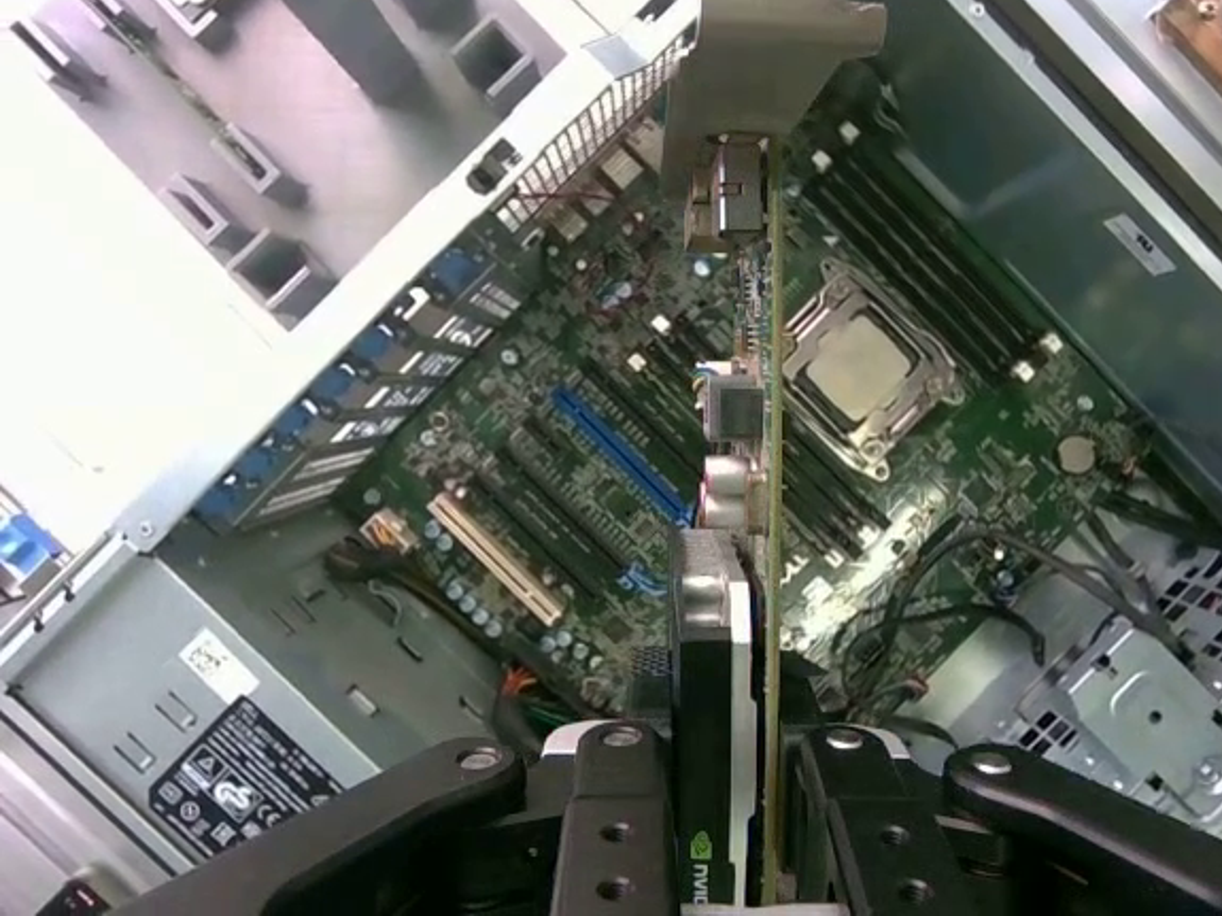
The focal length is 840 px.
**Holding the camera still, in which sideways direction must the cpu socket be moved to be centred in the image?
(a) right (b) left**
(b) left

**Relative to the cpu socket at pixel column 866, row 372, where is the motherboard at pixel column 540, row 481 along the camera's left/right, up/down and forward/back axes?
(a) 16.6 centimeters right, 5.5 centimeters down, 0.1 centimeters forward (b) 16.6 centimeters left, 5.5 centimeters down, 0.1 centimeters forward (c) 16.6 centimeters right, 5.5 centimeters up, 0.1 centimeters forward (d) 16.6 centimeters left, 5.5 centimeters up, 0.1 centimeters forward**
(b) 16.6 centimeters left, 5.5 centimeters down, 0.1 centimeters forward

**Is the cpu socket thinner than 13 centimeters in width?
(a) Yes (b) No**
(a) Yes

